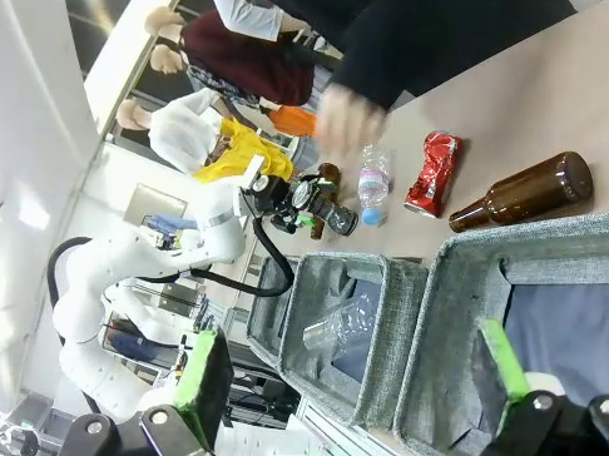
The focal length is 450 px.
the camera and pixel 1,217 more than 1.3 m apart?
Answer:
Yes
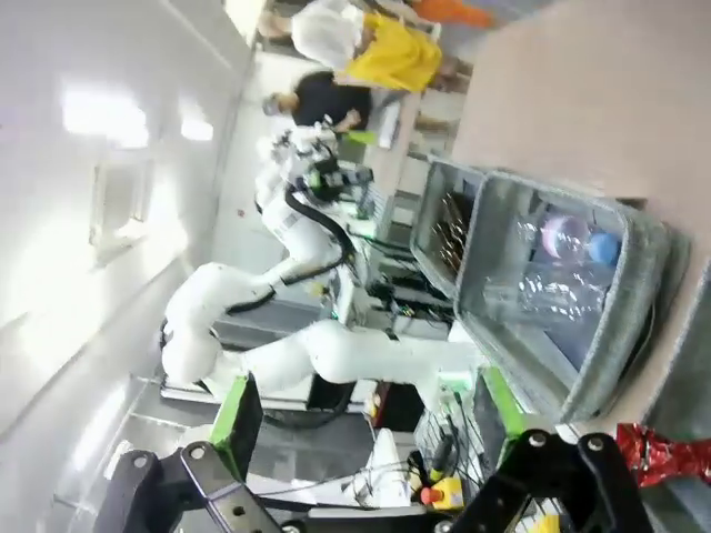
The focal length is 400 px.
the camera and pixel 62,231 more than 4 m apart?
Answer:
No
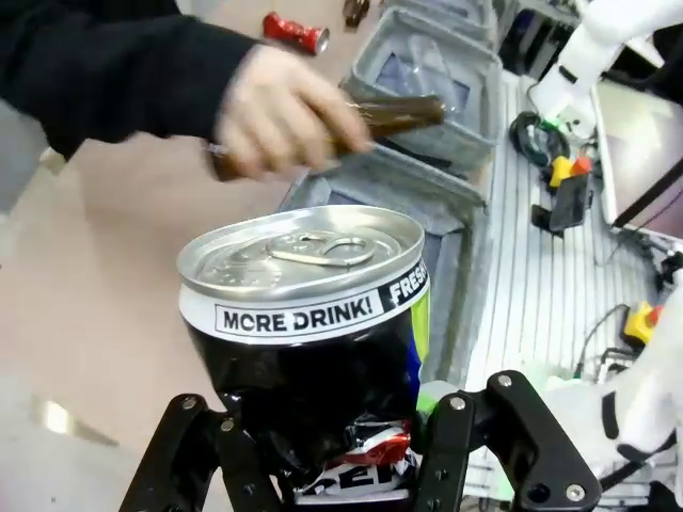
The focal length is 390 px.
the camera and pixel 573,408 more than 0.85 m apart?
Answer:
No
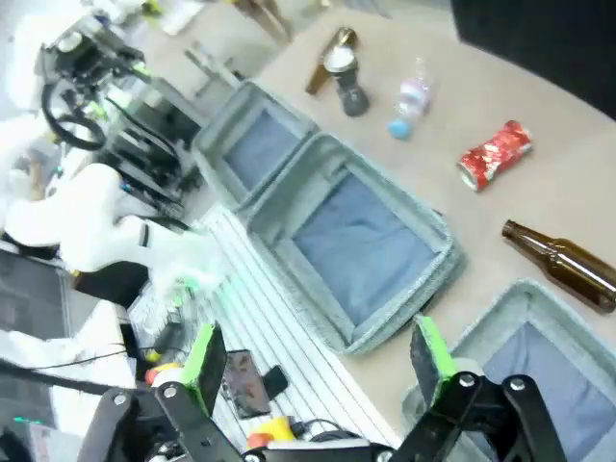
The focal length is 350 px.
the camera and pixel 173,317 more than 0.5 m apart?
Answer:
Yes
